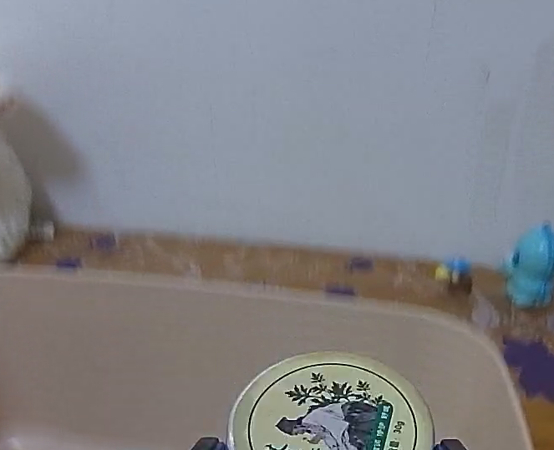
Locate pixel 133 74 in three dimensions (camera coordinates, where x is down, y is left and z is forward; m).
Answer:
(-0.141, 0.133, 0.558)

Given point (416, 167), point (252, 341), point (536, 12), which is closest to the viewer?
point (252, 341)

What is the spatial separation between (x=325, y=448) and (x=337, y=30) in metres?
0.440

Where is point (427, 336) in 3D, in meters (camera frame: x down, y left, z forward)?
(0.050, -0.068, 0.274)

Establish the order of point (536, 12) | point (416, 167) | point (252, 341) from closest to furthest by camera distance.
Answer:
1. point (252, 341)
2. point (536, 12)
3. point (416, 167)

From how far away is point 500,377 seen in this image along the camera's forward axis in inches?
9.21

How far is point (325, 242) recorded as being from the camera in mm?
594

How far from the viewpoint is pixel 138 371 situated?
0.315 m

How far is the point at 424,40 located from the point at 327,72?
87 millimetres

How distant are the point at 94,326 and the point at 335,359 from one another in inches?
7.60

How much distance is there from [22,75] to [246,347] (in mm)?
424

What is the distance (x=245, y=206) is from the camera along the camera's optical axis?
0.594 meters

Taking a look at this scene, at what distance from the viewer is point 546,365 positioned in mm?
430

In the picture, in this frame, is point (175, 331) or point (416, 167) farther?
point (416, 167)

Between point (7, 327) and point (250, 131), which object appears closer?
point (7, 327)

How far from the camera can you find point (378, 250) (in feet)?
1.925

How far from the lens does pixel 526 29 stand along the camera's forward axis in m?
0.479

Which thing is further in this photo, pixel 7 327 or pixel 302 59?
pixel 302 59

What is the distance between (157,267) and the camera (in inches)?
21.88

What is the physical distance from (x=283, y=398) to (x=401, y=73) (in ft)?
1.393

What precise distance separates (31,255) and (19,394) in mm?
267

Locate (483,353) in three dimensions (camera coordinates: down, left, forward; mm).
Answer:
(53, -87, 250)

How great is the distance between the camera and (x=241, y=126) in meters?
0.561
